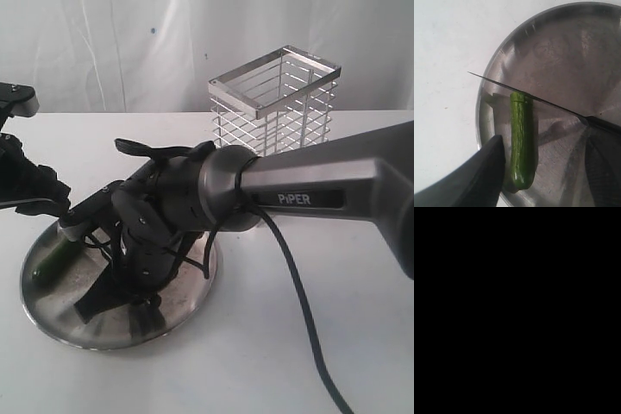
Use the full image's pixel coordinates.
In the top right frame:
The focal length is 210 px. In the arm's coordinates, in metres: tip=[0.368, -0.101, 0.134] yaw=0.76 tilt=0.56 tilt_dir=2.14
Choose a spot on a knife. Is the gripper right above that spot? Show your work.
Knife: pixel (548, 103)
Spot straight below the gripper: (531, 142)
Error right in the image ≈ 0.018 m
Error up in the image ≈ 0.044 m
Image right, in the arm's axes = (cos(yaw), sin(yaw)) = (cos(0.76), sin(0.76)) = (0.725, 0.689)
Image up, in the arm's axes = (-sin(yaw), cos(yaw)) = (-0.689, 0.725)
Move = error right × image right + error up × image up = 0.018 × (0.725, 0.689) + 0.044 × (-0.689, 0.725) = (-0.017, 0.044) m
Goal = tip + move = (0.368, -0.101) + (-0.017, 0.044) = (0.351, -0.057) m
Distance to move = √((-0.017)² + 0.044²) = 0.047 m
Lined up (within 0.02 m)? 0.047 ≥ 0.02, so no
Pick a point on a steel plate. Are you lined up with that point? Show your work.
Steel plate: pixel (599, 60)
Spot straight below the gripper: (531, 142)
Error right in the image ≈ 0.082 m
Error up in the image ≈ 0.098 m
Image right, in the arm's axes = (cos(yaw), sin(yaw)) = (cos(0.76), sin(0.76)) = (0.725, 0.689)
Image up, in the arm's axes = (-sin(yaw), cos(yaw)) = (-0.689, 0.725)
Move = error right × image right + error up × image up = 0.082 × (0.725, 0.689) + 0.098 × (-0.689, 0.725) = (-0.008, 0.128) m
Goal = tip + move = (0.368, -0.101) + (-0.008, 0.128) = (0.360, 0.027) m
Distance to move = √((-0.008)² + 0.128²) = 0.128 m
Lined up (within 0.02 m)? 0.128 ≥ 0.02, so no
